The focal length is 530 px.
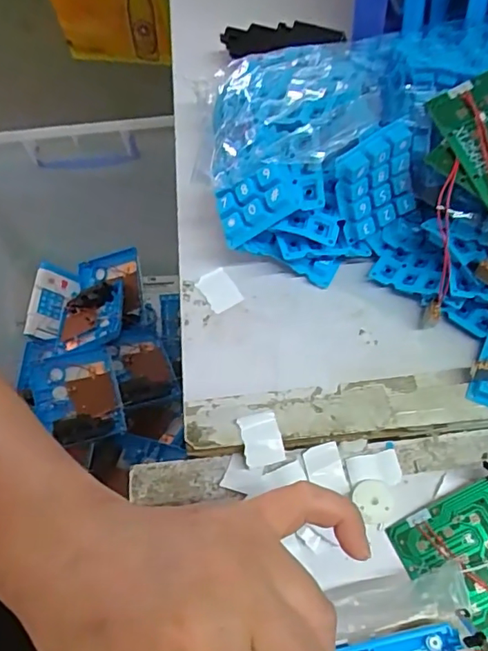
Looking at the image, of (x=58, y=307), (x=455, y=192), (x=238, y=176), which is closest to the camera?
(x=455, y=192)

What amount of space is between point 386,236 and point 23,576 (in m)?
0.262

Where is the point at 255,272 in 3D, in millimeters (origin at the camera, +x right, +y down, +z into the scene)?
(8, -33, 349)

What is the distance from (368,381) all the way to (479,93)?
16.3 centimetres

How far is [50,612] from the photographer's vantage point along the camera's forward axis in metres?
0.181

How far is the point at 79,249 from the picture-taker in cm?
115.4

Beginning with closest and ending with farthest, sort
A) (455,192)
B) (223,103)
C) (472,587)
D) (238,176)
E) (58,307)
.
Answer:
1. (472,587)
2. (455,192)
3. (238,176)
4. (223,103)
5. (58,307)

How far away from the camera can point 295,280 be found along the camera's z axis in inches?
13.47

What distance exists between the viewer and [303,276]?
340 mm

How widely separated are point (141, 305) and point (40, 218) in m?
0.288

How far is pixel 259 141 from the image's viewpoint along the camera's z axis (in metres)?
0.313

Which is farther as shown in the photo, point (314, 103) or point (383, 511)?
point (314, 103)

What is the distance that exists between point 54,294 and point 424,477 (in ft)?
3.097

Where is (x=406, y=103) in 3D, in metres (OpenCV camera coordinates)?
(0.090, -0.120, 0.299)

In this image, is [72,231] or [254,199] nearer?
[254,199]

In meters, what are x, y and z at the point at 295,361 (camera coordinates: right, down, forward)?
(0.031, 0.022, 0.314)

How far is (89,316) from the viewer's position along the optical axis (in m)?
1.044

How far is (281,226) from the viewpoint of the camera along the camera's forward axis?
315 mm

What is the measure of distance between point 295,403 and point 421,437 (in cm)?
7.5

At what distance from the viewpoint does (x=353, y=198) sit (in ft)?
0.996

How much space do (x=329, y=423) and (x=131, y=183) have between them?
88.1 centimetres

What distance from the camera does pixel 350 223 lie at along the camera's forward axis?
1.044 ft

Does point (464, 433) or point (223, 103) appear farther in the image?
point (223, 103)
